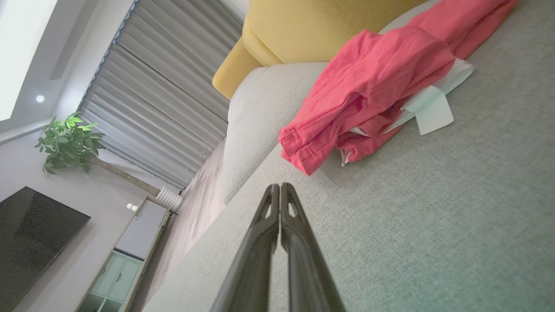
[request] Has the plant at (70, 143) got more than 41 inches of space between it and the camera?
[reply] yes
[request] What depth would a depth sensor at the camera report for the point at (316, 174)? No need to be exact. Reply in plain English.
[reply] 10 inches.
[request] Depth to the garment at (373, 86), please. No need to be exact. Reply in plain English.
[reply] 6 inches, roughly.
